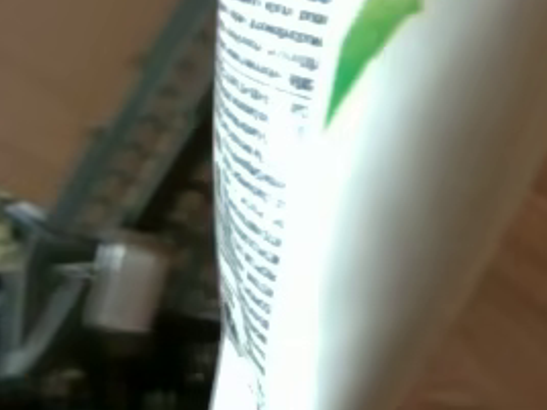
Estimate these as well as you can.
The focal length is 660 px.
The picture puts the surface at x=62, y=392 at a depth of 0.30 m.
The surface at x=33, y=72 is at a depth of 0.79 m.
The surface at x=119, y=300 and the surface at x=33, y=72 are 0.57 m apart.
